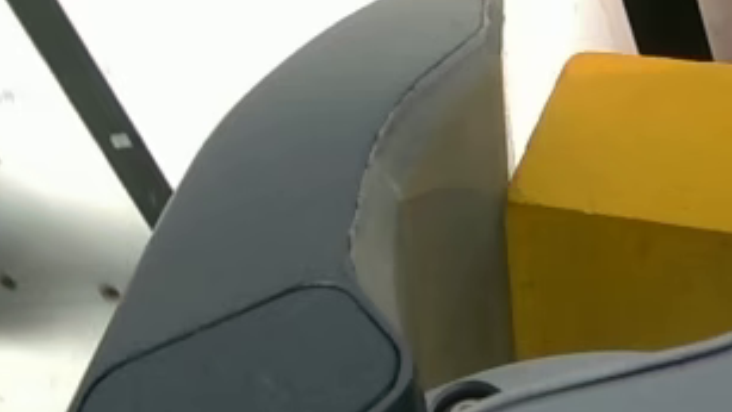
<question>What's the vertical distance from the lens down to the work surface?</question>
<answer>8.2in.</answer>
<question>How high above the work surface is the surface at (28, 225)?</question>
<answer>0.0in.</answer>
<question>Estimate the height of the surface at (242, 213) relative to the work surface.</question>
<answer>6.0in.</answer>
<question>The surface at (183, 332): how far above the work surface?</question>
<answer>6.5in.</answer>
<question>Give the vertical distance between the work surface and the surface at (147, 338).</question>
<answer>6.6in.</answer>
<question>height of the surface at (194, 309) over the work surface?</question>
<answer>6.4in.</answer>
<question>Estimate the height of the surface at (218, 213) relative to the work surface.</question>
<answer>6.0in.</answer>
